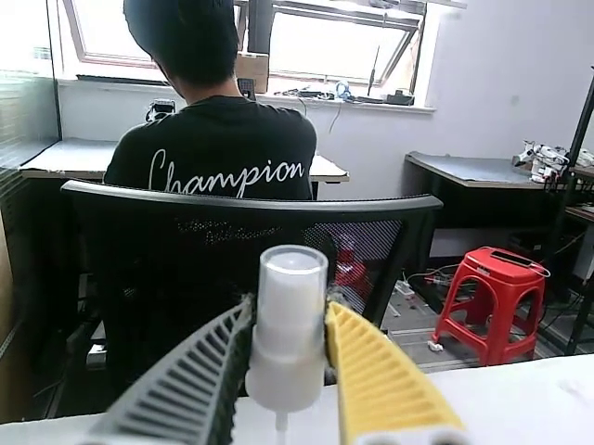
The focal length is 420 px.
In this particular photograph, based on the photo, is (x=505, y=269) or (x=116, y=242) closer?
(x=116, y=242)

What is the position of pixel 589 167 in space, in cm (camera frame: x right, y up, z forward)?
(126.4, 24.3, 180.8)

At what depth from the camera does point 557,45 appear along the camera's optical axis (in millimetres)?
2161

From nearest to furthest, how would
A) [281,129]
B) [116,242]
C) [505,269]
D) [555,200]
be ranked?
[116,242], [281,129], [505,269], [555,200]

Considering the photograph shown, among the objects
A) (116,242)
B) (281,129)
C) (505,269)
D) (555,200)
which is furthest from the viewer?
(555,200)

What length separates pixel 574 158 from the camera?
185.4 cm

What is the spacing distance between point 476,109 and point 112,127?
6.001 feet

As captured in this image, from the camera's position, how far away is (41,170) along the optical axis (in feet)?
4.689

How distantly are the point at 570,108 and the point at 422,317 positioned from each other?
1424 mm

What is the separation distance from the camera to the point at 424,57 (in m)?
2.148

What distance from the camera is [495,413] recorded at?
48.0 centimetres

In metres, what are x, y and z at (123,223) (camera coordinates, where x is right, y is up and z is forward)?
(-0.216, 0.000, 0.526)

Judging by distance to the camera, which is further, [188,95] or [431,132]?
[431,132]

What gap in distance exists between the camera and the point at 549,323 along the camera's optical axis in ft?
6.945

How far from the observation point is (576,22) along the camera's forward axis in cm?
213.1

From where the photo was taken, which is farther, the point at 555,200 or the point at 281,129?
the point at 555,200

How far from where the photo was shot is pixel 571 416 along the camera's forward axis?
1.588 ft

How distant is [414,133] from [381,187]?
1.095 feet

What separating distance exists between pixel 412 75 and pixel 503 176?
0.715 m

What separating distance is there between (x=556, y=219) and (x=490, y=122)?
0.637 meters

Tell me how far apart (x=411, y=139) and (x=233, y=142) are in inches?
67.42

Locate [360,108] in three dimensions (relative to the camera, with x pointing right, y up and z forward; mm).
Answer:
(325, 589, 2135)

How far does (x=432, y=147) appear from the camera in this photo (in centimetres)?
227.1
